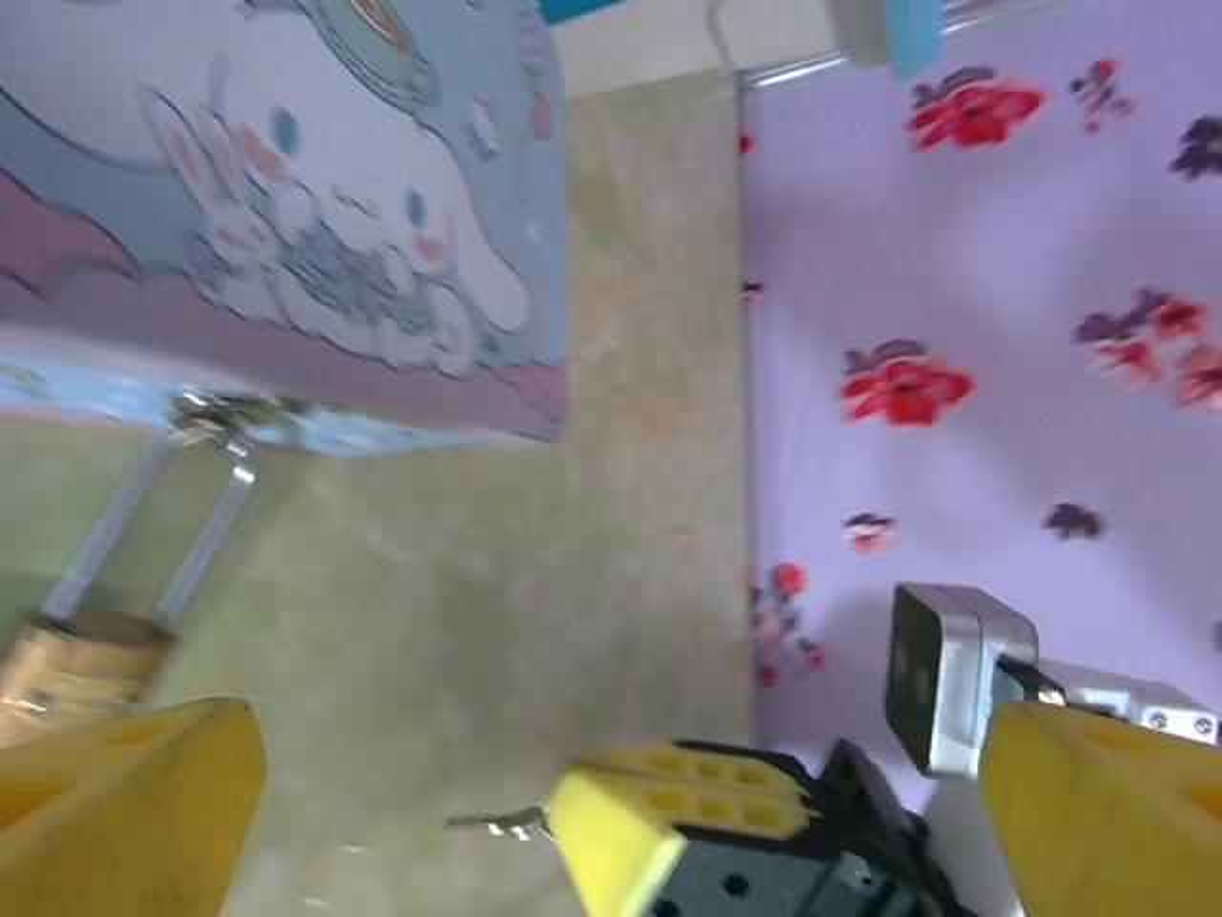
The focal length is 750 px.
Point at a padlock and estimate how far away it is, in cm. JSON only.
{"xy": [83, 667], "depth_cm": 14.4}
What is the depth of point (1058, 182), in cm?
67.6
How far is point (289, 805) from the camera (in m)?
0.21
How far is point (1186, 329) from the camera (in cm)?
61.7
